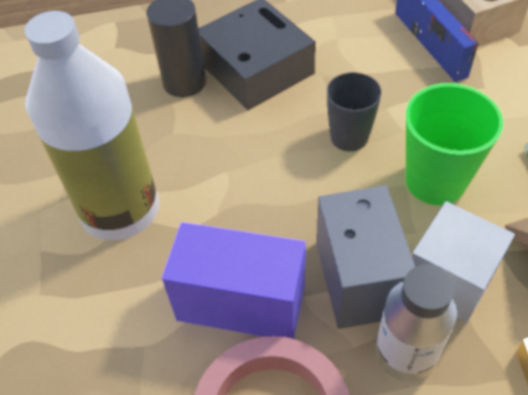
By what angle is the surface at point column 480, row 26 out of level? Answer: 90 deg
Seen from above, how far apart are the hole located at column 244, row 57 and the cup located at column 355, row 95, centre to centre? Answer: 11.4 cm
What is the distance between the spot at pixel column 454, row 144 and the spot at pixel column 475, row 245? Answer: 12.3 cm
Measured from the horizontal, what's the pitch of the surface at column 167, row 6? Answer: 0 deg
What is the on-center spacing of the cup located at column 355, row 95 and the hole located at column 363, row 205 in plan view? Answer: 12.2 cm
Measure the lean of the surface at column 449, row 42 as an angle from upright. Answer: 1 deg
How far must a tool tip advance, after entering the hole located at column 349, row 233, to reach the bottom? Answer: 0.5 cm
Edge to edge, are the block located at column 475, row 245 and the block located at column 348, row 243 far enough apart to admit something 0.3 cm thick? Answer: yes
